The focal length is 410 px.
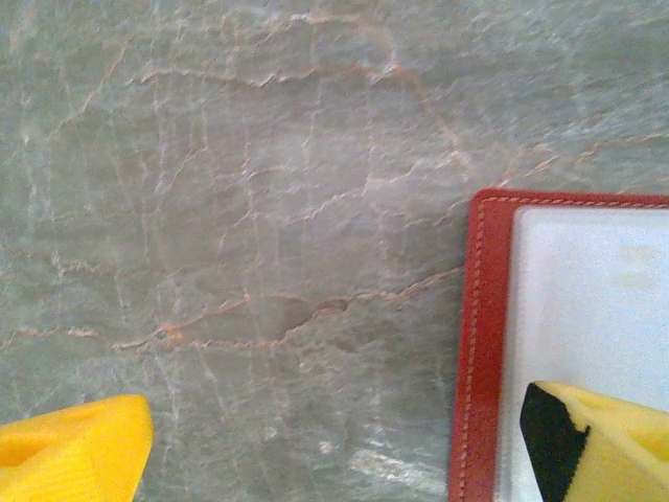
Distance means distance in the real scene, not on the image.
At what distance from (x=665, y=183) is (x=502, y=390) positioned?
0.077 meters

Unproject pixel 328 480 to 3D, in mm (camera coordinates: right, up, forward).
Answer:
(0, -80, 143)

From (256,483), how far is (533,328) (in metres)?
0.111

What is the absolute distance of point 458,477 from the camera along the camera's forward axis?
0.428 ft

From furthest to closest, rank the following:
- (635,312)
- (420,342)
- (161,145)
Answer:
1. (161,145)
2. (420,342)
3. (635,312)

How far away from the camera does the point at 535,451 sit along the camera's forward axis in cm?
8.8

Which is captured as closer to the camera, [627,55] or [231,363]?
[627,55]

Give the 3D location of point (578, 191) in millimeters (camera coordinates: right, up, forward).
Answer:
(75, 18, 123)

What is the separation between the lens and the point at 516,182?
12.7 centimetres

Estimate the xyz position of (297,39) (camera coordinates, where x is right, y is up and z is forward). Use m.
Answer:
(-0.011, 0.075, 0.143)

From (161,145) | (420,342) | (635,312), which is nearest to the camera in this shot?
(635,312)

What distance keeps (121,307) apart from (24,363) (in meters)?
0.056

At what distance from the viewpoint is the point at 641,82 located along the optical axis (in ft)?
0.389

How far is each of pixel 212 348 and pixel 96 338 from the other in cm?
5.3

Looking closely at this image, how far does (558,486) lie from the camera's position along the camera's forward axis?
80mm

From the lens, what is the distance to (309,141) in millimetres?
143

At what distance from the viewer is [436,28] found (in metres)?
0.132

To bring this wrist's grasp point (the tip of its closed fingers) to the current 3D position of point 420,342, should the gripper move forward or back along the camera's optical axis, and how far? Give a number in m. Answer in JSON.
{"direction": "forward", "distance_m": 0.041}

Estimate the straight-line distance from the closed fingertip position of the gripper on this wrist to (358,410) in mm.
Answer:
51

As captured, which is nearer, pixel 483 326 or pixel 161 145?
pixel 483 326

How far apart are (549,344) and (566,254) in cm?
2.6

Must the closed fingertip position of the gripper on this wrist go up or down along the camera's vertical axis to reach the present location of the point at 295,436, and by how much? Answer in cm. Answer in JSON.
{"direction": "down", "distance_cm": 3.1}

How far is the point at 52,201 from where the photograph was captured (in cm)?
17.0

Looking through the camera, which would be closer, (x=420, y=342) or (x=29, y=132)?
(x=420, y=342)

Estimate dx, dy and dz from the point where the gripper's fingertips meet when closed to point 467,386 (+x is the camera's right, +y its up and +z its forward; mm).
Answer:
(42, -7, 35)

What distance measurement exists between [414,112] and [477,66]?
0.93 inches

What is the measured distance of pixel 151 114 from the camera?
158 millimetres
